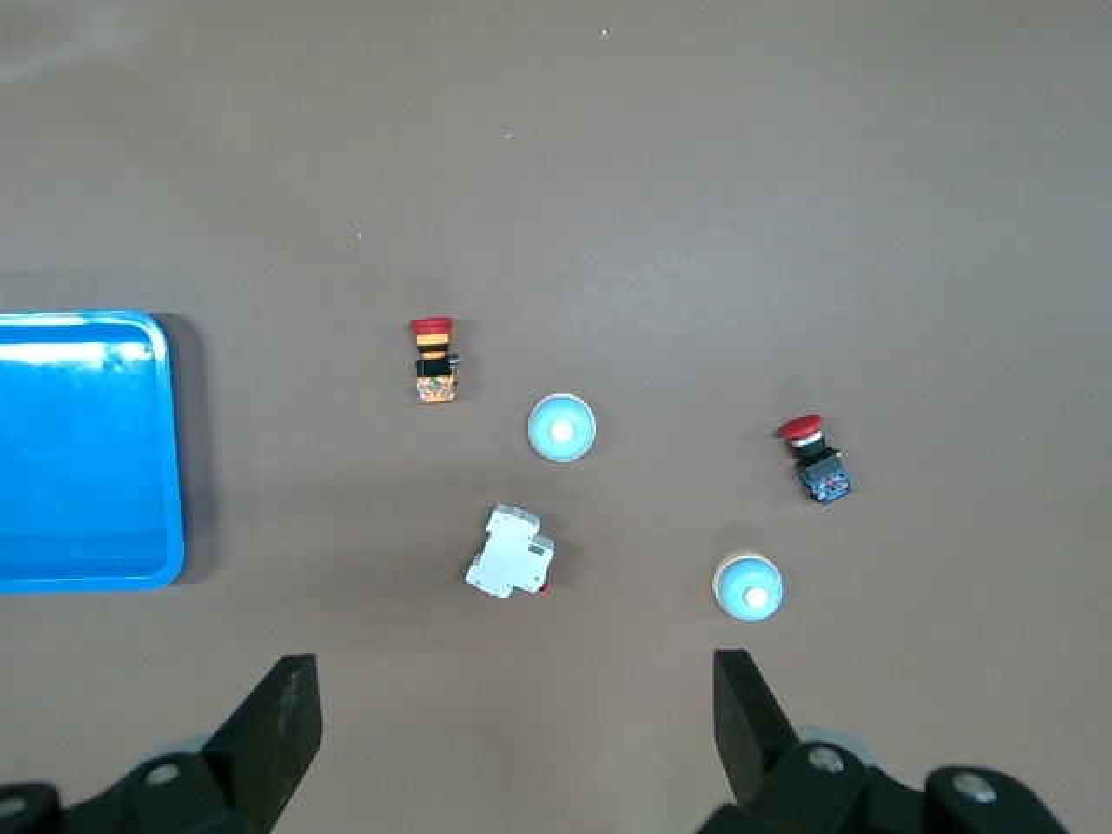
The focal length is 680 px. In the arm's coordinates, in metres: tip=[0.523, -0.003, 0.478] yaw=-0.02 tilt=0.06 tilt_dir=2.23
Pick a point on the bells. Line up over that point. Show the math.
Bells: pixel (563, 430)
Going straight down, the gripper lands at: (562, 451)
Offset right in the image ~ 0.002 m
Offset up in the image ~ 0.020 m
Image right, in the arm's axes = (cos(yaw), sin(yaw)) = (cos(-0.02), sin(-0.02)) = (1.000, -0.020)
Image up, in the arm's axes = (-sin(yaw), cos(yaw)) = (0.020, 1.000)
Move = offset right * image right + offset up * image up = 0.002 * (1.000, -0.020) + 0.020 * (0.020, 1.000) = (0.002, 0.020) m
Goal = tip + move = (0.523, -0.003) + (0.002, 0.020) = (0.525, 0.017) m
Length of the move = sqrt(0.002**2 + 0.020**2) = 0.02010 m
Lined up before moving (within 0.02 m)? 0.02010 >= 0.02, so no
